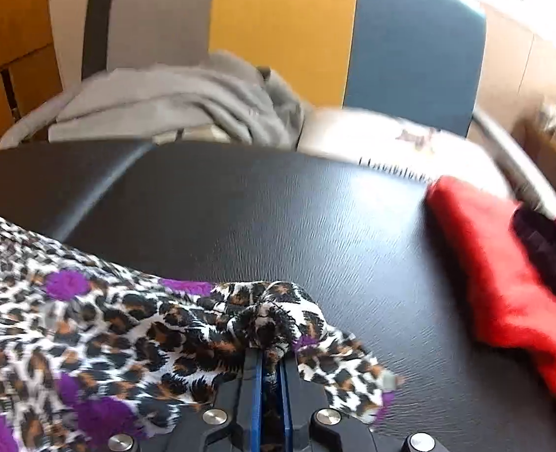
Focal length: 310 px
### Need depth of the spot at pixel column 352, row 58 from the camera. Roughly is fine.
27 inches

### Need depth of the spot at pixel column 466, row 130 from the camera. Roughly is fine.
28 inches

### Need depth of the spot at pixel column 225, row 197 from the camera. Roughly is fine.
11 inches

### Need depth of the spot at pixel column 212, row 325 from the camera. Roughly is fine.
5 inches

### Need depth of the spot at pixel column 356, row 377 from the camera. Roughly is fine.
5 inches

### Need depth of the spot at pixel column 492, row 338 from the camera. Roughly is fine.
6 inches

